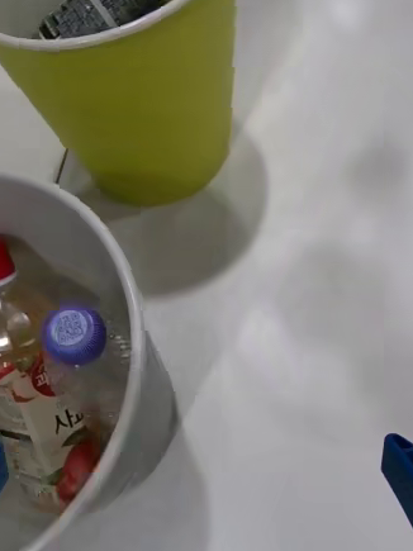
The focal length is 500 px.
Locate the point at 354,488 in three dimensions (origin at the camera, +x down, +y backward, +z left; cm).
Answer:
(17.1, -38.9, -11.9)

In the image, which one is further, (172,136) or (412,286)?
(412,286)

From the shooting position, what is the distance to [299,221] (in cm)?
48.3

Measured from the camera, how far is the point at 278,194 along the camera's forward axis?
496 millimetres

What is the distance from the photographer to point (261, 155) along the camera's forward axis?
1.688 feet

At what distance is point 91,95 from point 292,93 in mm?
270

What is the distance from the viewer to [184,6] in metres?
0.299

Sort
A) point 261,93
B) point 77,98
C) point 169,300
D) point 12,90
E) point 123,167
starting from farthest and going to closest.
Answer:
1. point 12,90
2. point 261,93
3. point 169,300
4. point 123,167
5. point 77,98

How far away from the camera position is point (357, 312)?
443 millimetres

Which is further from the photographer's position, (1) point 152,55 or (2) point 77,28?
(2) point 77,28

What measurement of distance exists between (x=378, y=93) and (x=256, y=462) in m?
0.387

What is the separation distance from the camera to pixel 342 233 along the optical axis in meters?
0.473

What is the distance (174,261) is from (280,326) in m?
0.120

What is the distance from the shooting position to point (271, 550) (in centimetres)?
37.8

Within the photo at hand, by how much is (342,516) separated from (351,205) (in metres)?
0.278

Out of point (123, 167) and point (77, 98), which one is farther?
point (123, 167)

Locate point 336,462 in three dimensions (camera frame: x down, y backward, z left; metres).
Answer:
(0.153, -0.397, -0.106)

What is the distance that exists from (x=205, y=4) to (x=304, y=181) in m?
0.221

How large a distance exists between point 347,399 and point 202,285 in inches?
6.51

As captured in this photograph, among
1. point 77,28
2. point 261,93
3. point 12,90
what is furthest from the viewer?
point 12,90

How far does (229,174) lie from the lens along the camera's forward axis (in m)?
0.511

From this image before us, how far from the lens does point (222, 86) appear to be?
406 mm

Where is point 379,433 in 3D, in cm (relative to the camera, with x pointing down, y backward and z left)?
(13.1, -40.2, -14.2)
